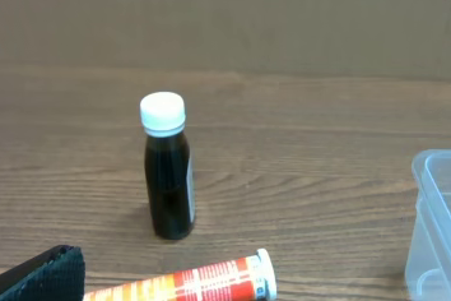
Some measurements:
**Question:** need width of the bottle @ (x=170, y=184)
Use m. Tell me briefly.
**Answer:** 0.032 m wide.

**Question:** I'm curious how wide the white cap @ (x=161, y=103) is. Use m. Tell me briefly.
**Answer:** Just about 0.029 m.

**Question:** Please compute the straight-line distance between the white cap @ (x=161, y=103) and the bottle @ (x=170, y=184). Use m. Tell me briefly.
**Answer:** My estimate is 0.059 m.

